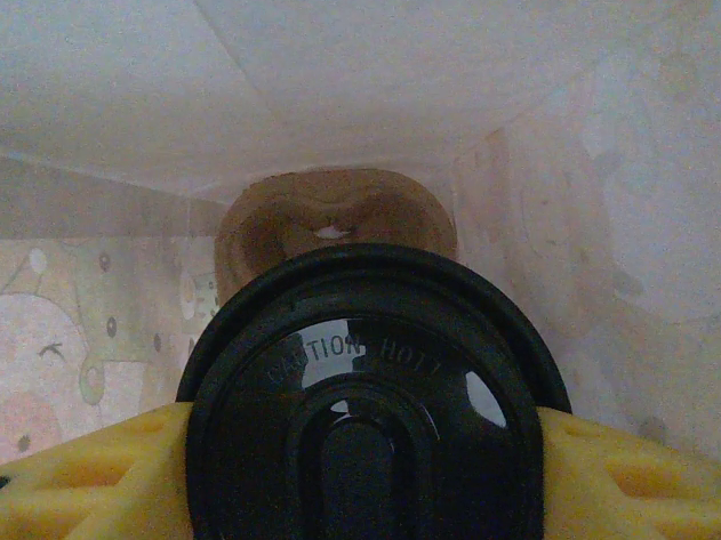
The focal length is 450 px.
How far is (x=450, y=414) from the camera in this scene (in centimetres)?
7.5

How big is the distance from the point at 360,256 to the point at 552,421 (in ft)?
0.156

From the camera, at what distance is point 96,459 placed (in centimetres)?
7.1

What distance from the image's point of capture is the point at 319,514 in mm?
75

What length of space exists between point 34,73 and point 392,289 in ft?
0.240

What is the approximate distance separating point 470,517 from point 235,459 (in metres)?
0.041

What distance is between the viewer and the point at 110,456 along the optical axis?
2.80 inches

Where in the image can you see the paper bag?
(99,306)

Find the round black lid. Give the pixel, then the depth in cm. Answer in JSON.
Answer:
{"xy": [373, 328], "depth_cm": 7.5}

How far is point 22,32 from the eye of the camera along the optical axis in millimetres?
67

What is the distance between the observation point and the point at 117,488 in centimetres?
6.3

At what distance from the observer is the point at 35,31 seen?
67mm

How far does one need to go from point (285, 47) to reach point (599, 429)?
0.087 m

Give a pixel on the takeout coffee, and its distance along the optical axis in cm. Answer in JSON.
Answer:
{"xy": [361, 409], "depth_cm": 7.4}

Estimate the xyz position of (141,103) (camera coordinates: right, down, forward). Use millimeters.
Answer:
(-46, -35, 93)

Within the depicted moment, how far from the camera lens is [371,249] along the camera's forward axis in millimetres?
85

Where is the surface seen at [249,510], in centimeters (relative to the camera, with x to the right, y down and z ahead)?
(-1.9, 4.1, 7.5)
